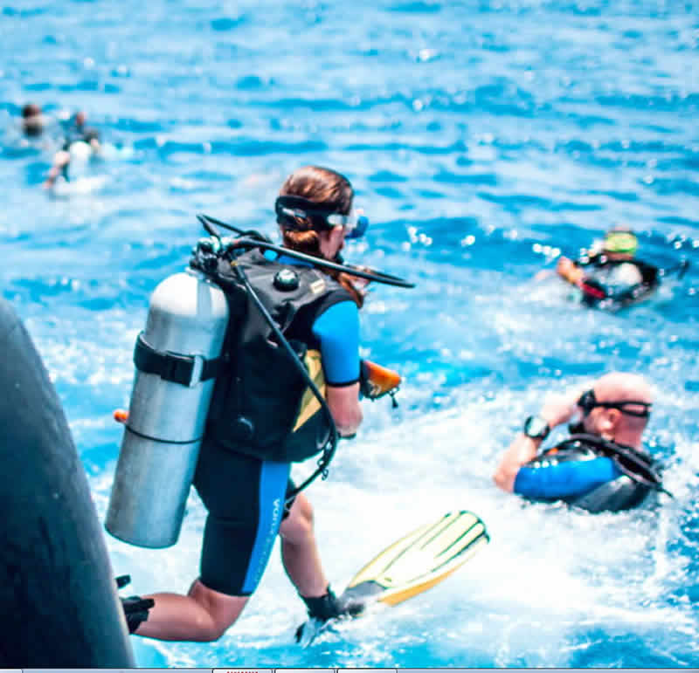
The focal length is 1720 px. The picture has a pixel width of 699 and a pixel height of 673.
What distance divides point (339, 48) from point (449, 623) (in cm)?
2954

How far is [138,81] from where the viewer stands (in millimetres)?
32250

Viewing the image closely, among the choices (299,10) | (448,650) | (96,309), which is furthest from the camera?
(299,10)

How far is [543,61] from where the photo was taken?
107 ft

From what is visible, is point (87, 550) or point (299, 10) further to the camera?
point (299, 10)

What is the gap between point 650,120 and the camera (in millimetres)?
25516

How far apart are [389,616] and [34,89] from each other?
2468 cm

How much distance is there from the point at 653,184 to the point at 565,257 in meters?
4.15

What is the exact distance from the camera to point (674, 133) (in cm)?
2433

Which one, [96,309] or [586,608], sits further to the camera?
[96,309]

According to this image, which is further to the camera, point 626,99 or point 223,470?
point 626,99

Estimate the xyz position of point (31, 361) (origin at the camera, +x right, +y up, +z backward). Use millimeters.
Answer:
(-601, -48, -3238)

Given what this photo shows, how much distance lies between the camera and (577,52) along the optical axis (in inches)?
1328

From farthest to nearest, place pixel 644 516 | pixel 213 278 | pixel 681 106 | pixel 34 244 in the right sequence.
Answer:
pixel 681 106, pixel 34 244, pixel 644 516, pixel 213 278

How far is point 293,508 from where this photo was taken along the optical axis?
6.70 meters

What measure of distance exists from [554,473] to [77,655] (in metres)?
5.23

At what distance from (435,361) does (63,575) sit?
10.1 m

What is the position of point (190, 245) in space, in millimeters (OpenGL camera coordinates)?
(-1616, 926, -17484)

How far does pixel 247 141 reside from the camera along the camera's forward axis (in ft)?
81.7

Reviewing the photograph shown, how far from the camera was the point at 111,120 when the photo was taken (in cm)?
2697

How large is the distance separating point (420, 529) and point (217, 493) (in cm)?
269

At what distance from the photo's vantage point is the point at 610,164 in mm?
22094

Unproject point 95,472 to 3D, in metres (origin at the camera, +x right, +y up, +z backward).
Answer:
(-1.52, -0.81, -10.26)
